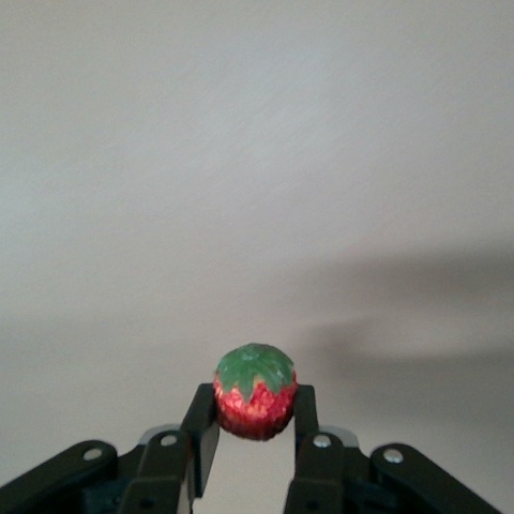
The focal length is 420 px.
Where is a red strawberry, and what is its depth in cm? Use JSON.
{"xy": [255, 377], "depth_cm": 14.2}
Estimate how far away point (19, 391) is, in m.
0.29
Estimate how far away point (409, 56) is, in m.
0.21
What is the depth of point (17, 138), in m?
0.26
